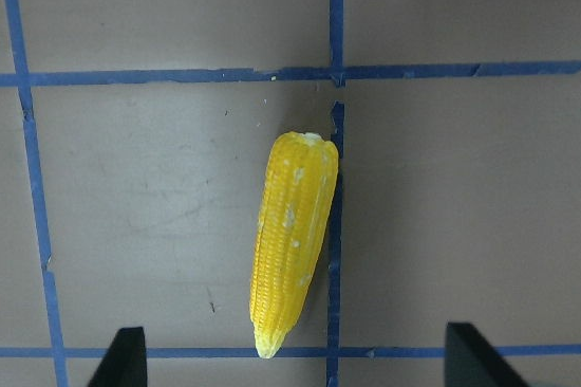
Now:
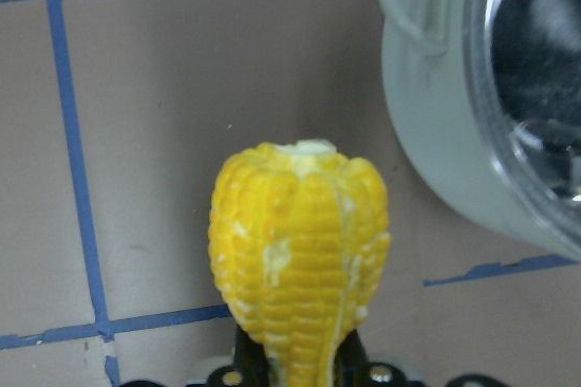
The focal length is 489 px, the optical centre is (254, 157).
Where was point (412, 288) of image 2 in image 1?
out of view
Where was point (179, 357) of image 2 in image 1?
[402, 111]
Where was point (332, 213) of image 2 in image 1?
moved
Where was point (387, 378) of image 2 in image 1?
on the gripper
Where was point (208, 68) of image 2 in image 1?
out of view
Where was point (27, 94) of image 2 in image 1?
out of view
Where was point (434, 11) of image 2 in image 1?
out of view
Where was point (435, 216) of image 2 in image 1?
out of view
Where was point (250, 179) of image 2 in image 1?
moved
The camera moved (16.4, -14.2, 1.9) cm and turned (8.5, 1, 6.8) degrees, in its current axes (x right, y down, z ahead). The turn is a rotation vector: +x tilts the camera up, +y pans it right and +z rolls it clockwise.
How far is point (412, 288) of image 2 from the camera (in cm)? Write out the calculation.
Match in image 1: out of view, so can't triangulate
Depth by eye ~ 36.8 cm
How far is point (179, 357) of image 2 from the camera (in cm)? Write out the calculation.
Match in image 1: (402, 111)
Lens distortion: small
Without the rotation = (402, 111) rotated by (-8.5, -1, -6.8) degrees = (390, 167)
Parallax in x = 390 - 179 = 211 px
Pixels from centre = 390 - 254 = 136 px
Depth = (focal length * move right - pixels from centre * move ahead) / parallax = (489 * 16.4 - 136 * 1.9) / 211 = (8019.6 - 258.4) / 211 = 7761.2 / 211 = 36.8 cm
